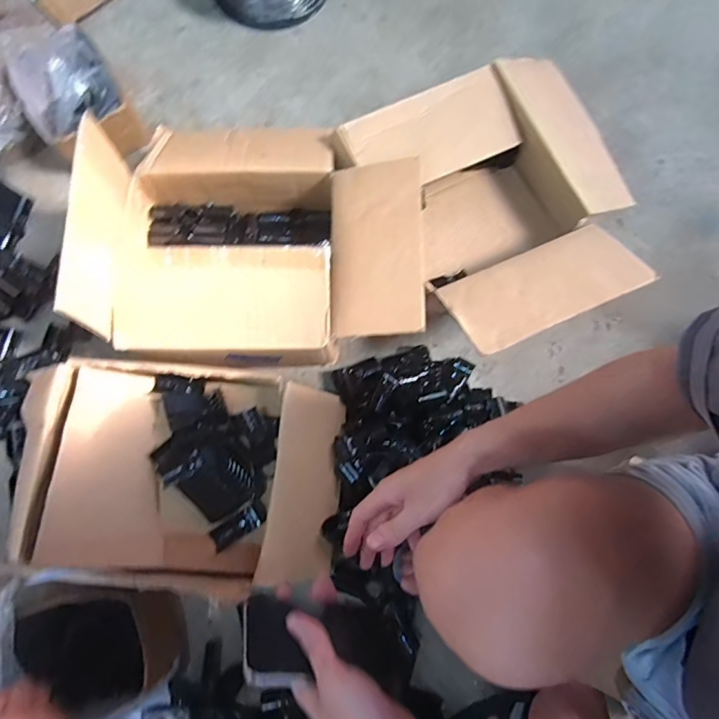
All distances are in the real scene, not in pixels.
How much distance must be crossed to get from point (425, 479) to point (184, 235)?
0.567 m

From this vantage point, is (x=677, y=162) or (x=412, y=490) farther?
(x=677, y=162)

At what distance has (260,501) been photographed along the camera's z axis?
679 millimetres

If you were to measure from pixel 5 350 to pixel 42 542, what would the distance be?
0.413 m

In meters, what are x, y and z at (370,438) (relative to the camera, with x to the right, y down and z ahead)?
(0.017, 0.117, 0.703)

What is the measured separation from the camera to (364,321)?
65.9 cm

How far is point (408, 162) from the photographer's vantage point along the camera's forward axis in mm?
670

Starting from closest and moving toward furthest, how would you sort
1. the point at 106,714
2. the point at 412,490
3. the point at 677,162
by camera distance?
the point at 412,490 < the point at 106,714 < the point at 677,162

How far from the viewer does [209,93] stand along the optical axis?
0.921 meters

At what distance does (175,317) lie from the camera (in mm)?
672

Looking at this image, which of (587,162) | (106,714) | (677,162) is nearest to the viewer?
(106,714)

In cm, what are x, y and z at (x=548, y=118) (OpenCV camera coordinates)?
(30.2, -38.5, 75.9)

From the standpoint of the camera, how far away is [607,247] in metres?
0.655

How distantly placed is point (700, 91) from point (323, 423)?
93.7 cm

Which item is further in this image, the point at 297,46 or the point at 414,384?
the point at 297,46

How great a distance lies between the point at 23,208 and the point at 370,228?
0.642 meters

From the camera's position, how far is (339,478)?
0.718 m

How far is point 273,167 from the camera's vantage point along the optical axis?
2.396 ft

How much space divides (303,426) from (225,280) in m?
0.234

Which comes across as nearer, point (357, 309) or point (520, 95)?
point (357, 309)

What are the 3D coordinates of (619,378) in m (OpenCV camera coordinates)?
(0.232, 0.017, 0.424)

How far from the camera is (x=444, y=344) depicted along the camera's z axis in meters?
0.807

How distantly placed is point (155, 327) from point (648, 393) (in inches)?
23.71
